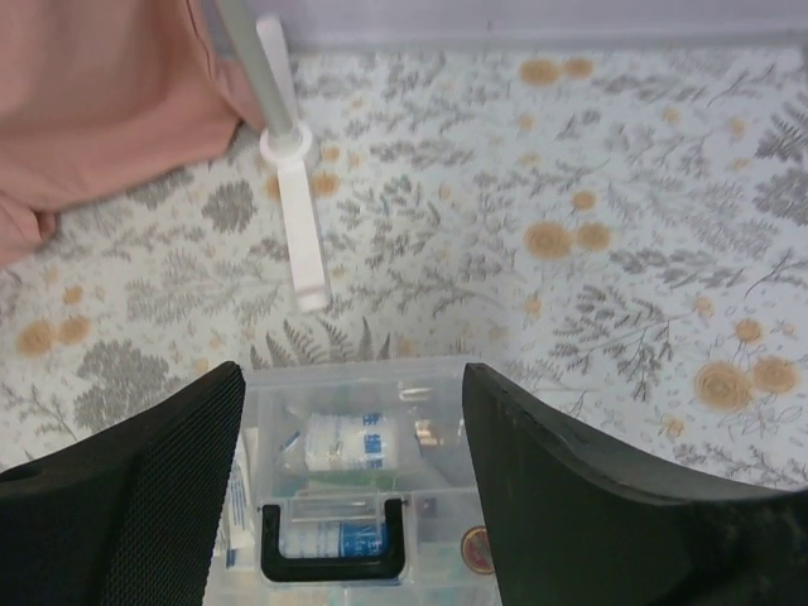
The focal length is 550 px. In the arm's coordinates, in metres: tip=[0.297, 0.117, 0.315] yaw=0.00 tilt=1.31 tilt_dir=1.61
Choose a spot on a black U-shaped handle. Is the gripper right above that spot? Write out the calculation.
Black U-shaped handle: at (381, 567)
Going straight down, the gripper lands at: (400, 473)
Offset right in the image ≈ -0.011 m
Offset up in the image ≈ -0.049 m
Image right, in the arm's axes = (cos(yaw), sin(yaw)) = (cos(0.00), sin(0.00)) = (1.000, 0.000)
Image up, in the arm's axes = (-sin(yaw), cos(yaw)) = (0.000, 1.000)
Move = offset right * image right + offset up * image up = -0.011 * (1.000, 0.000) + (-0.049) * (0.000, 1.000) = (-0.011, -0.049) m
Target = tip + move = (0.297, 0.117) + (-0.011, -0.049) = (0.286, 0.068) m
Distance to move = sqrt((-0.011)^2 + (-0.049)^2) = 0.050 m
Lined up (within 0.02 m)? 0.050 >= 0.02, so no
